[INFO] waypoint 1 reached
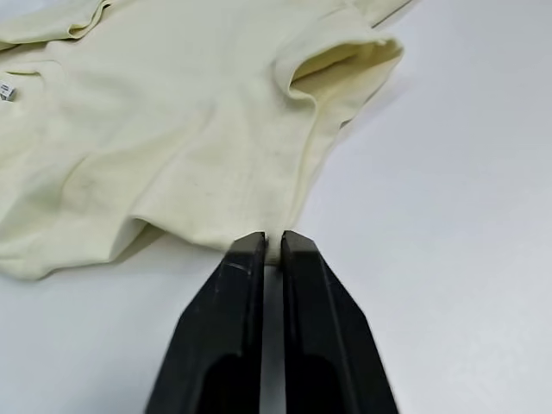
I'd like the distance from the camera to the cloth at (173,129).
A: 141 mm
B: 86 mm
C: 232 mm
A
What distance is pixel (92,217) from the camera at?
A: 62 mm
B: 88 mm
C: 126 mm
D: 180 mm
C
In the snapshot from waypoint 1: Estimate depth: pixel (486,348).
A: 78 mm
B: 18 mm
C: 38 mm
A
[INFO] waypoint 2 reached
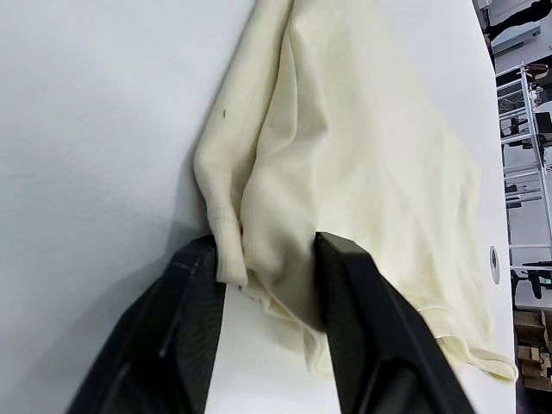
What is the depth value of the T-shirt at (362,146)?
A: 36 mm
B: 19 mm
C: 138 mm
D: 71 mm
C
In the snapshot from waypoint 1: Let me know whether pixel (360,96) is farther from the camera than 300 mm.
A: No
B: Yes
A
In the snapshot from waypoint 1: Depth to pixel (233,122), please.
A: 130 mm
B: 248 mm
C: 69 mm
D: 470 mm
A
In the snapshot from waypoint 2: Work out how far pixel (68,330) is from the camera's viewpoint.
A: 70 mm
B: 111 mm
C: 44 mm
A
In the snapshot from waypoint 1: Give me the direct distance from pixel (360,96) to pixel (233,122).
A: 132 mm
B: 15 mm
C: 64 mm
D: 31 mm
C
